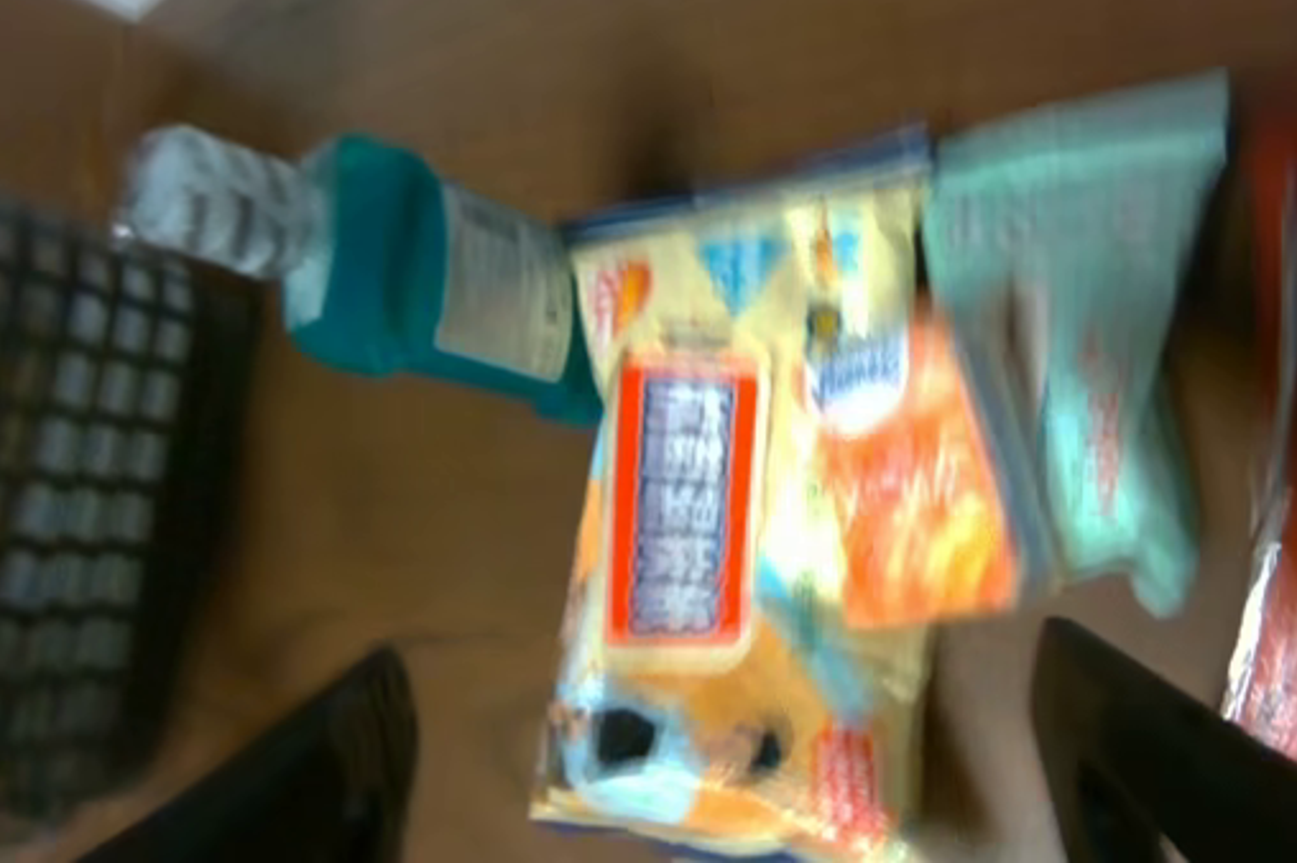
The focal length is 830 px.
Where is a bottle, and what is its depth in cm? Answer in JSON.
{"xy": [422, 274], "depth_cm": 25.6}
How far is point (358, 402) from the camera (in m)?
0.448
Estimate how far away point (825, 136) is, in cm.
30.0
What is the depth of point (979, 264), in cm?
22.9
